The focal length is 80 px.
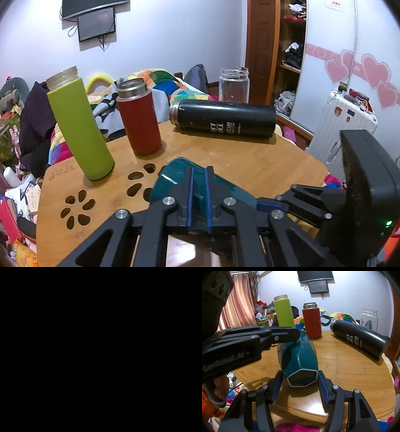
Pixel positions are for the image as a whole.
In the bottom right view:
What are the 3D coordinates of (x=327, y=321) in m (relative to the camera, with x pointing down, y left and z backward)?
(-0.231, -0.206, -0.502)

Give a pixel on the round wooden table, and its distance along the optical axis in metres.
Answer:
(350, 372), 0.121 metres

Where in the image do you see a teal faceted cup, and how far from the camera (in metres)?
(300, 356), 0.096 metres

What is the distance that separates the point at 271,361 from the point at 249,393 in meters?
0.135

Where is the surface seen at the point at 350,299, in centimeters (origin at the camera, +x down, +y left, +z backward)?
(-114.1, -108.2, -103.1)

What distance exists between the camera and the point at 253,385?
133 millimetres

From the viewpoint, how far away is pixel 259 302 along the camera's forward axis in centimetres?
157.6

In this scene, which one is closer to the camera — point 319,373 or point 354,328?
point 319,373

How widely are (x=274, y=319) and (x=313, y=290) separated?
3.513 ft

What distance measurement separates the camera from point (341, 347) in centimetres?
19.5

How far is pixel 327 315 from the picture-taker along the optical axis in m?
0.551

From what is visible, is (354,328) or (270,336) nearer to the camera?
(270,336)

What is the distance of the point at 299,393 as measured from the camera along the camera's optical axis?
0.111 m

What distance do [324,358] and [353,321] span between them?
79.3 cm

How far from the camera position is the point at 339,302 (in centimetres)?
119.9

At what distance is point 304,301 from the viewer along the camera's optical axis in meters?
1.472

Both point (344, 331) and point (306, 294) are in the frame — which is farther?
point (306, 294)

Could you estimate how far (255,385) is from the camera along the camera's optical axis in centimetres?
13.4

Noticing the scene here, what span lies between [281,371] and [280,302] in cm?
23.9
